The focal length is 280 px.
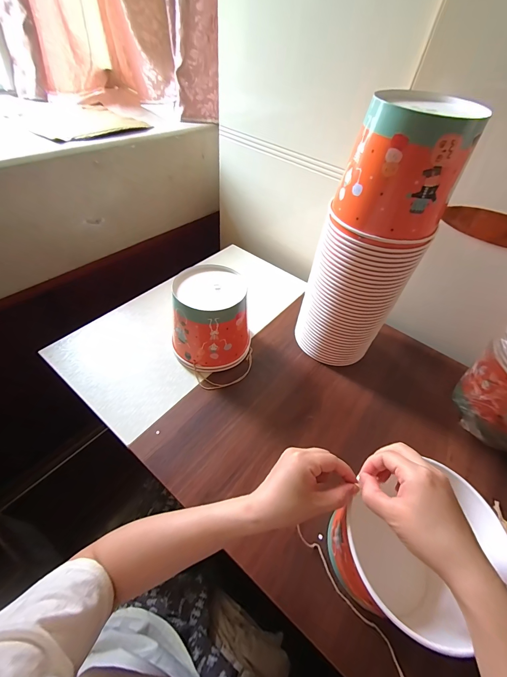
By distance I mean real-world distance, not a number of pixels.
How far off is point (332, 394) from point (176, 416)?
11.55 inches

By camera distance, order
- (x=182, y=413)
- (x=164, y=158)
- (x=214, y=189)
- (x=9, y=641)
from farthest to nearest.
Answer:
(x=214, y=189) → (x=164, y=158) → (x=182, y=413) → (x=9, y=641)

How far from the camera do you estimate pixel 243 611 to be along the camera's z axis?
550mm

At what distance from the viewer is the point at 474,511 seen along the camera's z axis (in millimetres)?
310

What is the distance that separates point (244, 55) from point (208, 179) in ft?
1.264

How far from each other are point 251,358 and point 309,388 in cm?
13.3

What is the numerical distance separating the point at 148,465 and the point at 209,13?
3.749 feet

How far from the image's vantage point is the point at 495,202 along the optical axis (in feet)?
2.408

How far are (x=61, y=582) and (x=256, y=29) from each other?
105.1cm

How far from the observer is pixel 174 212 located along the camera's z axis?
1.016 meters

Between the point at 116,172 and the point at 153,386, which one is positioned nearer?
the point at 153,386

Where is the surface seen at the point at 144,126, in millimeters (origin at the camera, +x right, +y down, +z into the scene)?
(-334, -648, 862)

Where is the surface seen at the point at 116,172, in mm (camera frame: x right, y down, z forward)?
(-395, -476, 809)

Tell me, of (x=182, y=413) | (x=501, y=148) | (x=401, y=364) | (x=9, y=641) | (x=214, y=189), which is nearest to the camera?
(x=9, y=641)

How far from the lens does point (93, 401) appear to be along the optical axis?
49.2 cm

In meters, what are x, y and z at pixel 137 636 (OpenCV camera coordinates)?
(-0.176, 0.450, 0.425)

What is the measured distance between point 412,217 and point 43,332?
1019 mm

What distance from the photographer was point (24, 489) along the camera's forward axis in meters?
1.044

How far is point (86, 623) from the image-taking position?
9.85 inches

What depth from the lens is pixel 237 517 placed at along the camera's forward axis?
0.973ft

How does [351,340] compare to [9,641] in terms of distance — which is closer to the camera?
[9,641]

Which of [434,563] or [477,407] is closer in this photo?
[434,563]

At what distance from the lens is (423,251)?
42.8 cm
